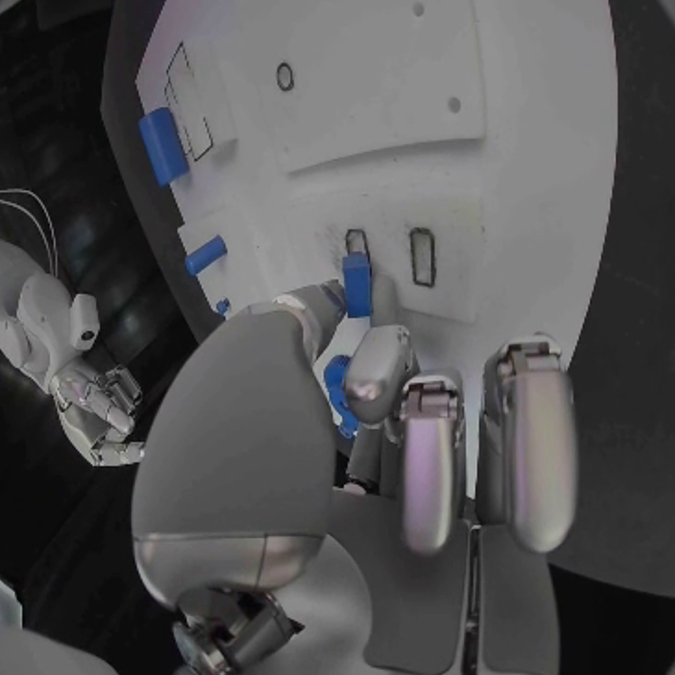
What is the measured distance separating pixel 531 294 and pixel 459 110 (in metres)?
0.069

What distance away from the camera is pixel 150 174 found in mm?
288

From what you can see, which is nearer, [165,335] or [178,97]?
[178,97]

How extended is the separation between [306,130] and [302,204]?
1.37 inches

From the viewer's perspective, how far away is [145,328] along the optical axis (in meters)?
0.906

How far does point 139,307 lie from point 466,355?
1.176 meters

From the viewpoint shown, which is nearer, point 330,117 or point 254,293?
point 330,117

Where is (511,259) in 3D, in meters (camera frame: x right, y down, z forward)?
(0.075, -0.027, 0.090)

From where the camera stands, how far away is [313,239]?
5.71 inches

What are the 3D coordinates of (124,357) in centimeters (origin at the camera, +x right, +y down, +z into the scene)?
(-92.2, 6.3, 85.2)

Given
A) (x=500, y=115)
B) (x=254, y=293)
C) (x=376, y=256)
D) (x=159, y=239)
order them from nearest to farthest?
(x=500, y=115) → (x=376, y=256) → (x=254, y=293) → (x=159, y=239)

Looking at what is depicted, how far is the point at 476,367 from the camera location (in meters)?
0.128

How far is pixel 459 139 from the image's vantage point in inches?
3.11

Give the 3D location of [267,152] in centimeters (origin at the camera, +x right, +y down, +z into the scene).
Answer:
(-4.5, -9.5, 14.1)

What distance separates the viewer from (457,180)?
0.294 ft

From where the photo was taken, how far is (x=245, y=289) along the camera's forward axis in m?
0.227

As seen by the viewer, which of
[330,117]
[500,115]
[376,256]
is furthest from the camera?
[376,256]

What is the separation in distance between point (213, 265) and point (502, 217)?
249mm

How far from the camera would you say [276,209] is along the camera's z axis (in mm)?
163

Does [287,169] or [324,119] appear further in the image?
[287,169]

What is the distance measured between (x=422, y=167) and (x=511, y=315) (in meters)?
0.068

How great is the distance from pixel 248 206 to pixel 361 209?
10.7 centimetres

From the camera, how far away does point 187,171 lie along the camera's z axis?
200mm
